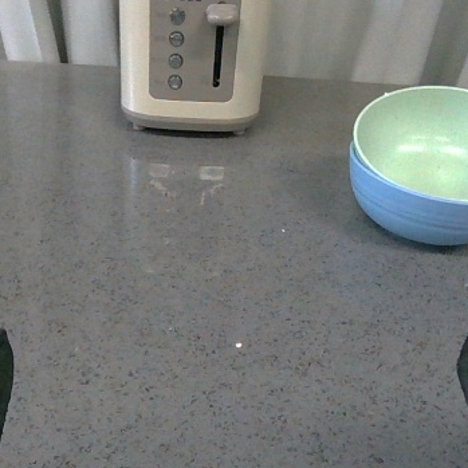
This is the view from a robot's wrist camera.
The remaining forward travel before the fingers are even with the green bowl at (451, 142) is 0.349 m.
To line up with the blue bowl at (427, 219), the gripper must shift right.
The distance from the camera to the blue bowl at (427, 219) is 0.380 m.
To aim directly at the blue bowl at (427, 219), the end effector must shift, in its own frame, down.
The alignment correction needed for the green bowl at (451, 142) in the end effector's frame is 0.219 m to the right and 0.085 m down.
